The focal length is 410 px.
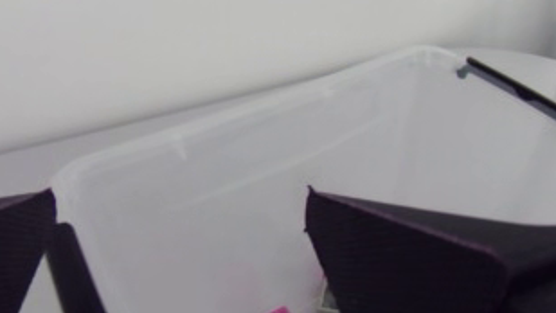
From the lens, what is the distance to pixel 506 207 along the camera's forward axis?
271mm

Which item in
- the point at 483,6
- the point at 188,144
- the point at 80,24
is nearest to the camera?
the point at 188,144

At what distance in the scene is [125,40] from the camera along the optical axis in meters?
0.443

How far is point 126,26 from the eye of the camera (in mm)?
434

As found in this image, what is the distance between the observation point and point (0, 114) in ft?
1.338

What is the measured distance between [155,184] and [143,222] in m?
0.021

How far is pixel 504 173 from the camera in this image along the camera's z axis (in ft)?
0.877

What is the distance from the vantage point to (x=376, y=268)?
0.233 feet

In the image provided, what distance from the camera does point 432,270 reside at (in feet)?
0.186

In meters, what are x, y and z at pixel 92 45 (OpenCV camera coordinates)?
(-0.213, -0.127, 0.425)

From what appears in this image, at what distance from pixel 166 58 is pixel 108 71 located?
7.5 centimetres

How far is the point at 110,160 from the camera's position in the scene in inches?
6.73

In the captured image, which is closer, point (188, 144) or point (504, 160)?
point (188, 144)

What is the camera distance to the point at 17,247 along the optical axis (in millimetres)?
75

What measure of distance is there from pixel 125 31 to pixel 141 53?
1.43 inches

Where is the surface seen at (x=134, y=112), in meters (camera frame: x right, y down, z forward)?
(-0.186, -0.056, 0.503)

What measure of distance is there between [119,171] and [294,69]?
461mm

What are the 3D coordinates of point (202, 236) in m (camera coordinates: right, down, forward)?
(-0.040, 0.044, 0.217)

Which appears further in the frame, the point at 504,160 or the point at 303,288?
the point at 303,288

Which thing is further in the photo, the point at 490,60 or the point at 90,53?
the point at 490,60

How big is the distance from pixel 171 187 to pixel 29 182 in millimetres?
298

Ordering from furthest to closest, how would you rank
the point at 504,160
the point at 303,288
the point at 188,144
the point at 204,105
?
the point at 204,105 > the point at 303,288 > the point at 504,160 > the point at 188,144

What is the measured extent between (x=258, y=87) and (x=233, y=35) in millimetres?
97
